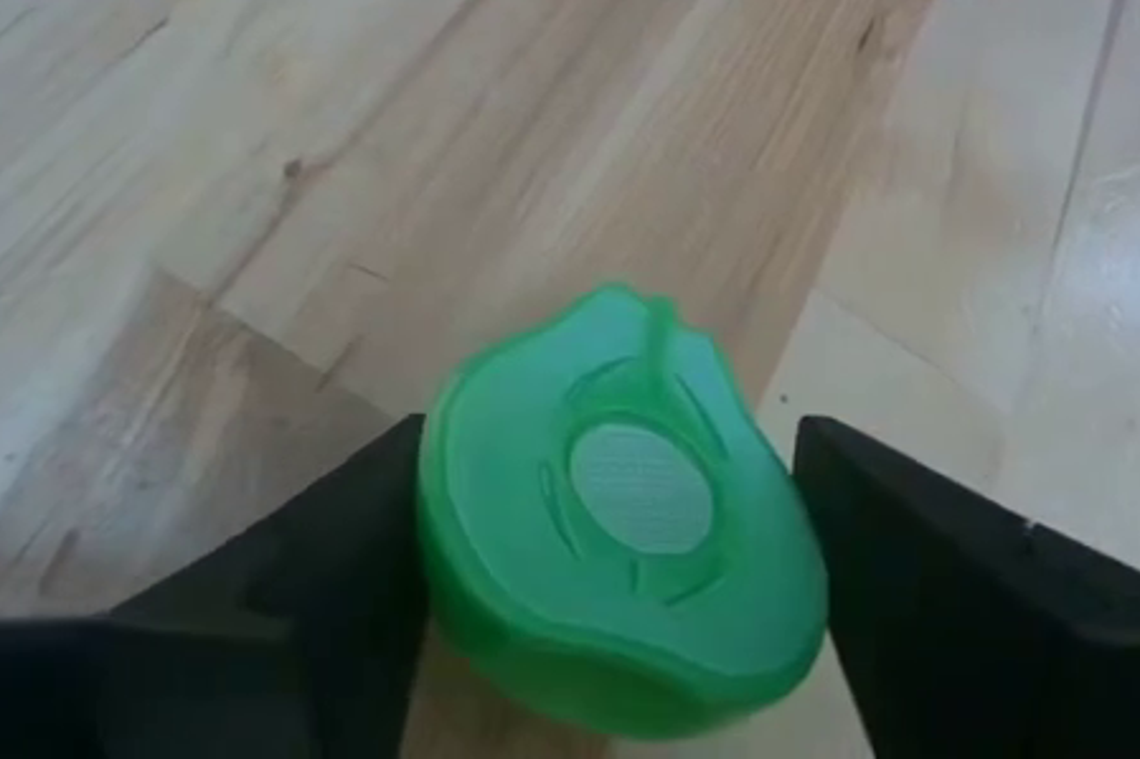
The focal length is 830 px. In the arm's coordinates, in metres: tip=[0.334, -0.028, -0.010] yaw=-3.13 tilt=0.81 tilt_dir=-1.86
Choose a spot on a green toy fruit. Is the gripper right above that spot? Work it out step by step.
Green toy fruit: pixel (613, 519)
Going straight down, the gripper lands at: (632, 453)
Offset right in the image ≈ -0.010 m
Offset up in the image ≈ -0.013 m
Image right, in the arm's axes = (cos(yaw), sin(yaw)) = (cos(-3.13), sin(-3.13)) = (-1.000, -0.012)
Image up, in the arm's axes = (-sin(yaw), cos(yaw)) = (0.012, -1.000)
Move = offset right × image right + offset up × image up = -0.010 × (-1.000, -0.012) + (-0.013) × (0.012, -1.000) = (0.010, 0.013) m
New position = tip + move = (0.334, -0.028) + (0.010, 0.013) = (0.344, -0.015) m
Distance to move = √(0.010² + 0.013²) = 0.016 m
Lined up (within 0.02 m)? 0.016 < 0.02, so yes
